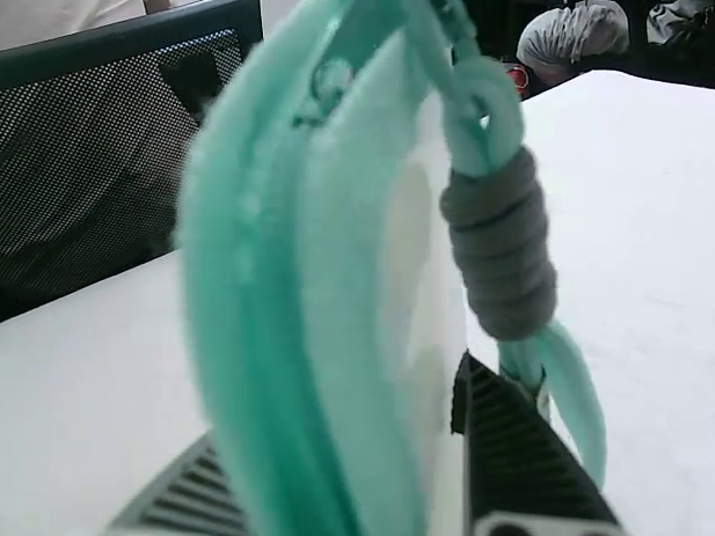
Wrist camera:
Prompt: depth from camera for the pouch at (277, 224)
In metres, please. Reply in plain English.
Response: 0.10 metres from the camera.

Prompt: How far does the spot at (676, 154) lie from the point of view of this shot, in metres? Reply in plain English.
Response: I'd estimate 0.40 metres.

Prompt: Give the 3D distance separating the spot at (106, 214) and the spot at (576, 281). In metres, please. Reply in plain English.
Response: It comes to 0.50 metres.

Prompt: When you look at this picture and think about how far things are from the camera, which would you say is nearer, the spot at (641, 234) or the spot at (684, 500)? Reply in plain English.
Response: The spot at (684, 500) is closer to the camera.

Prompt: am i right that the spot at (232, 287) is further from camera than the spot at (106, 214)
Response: nope

